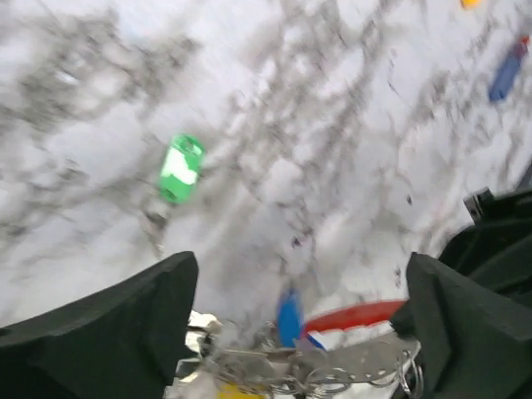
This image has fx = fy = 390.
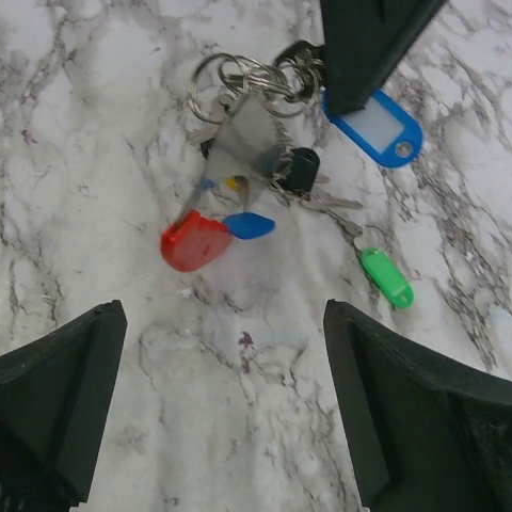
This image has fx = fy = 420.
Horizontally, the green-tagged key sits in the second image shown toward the right.
